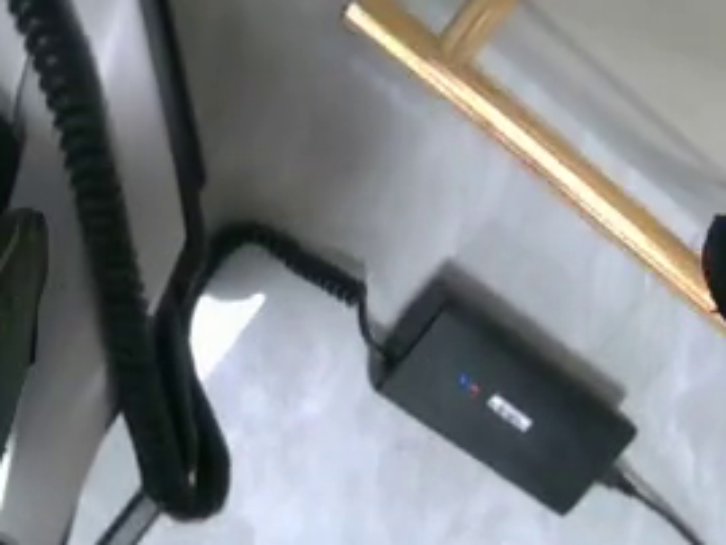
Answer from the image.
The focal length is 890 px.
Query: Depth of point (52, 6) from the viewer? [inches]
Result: The depth is 15 inches.
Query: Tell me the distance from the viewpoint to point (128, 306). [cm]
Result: Around 43 centimeters.
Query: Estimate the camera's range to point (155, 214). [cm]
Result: 43 centimeters from the camera.
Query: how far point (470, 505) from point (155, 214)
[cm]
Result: Around 41 centimeters, point to point.
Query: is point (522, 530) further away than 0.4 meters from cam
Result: Yes
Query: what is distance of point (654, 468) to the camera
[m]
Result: 0.74 meters from the camera.
